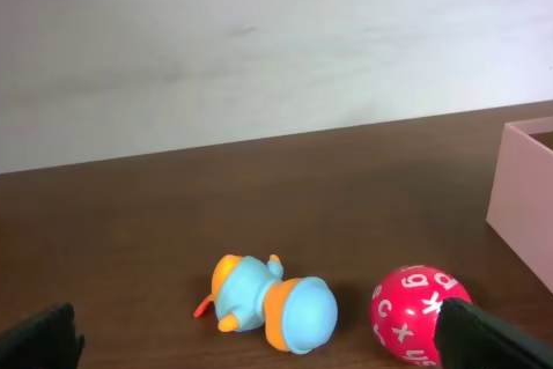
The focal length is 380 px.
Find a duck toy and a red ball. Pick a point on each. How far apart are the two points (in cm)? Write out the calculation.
Duck toy: at (292, 305), depth: about 25.5 cm
Red ball: at (411, 294), depth: about 23.3 cm
Offset in the image plane: about 7.4 cm
Depth offset = 25.5 - 23.3 = 2.2 cm
Straight-line distance = sqrt(offset in the image plane^2 + depth offset^2) = sqrt(7.4^2 + 2.2^2) = 7.7 cm
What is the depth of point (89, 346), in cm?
30.9
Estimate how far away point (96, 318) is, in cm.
33.5
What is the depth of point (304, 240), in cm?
38.5
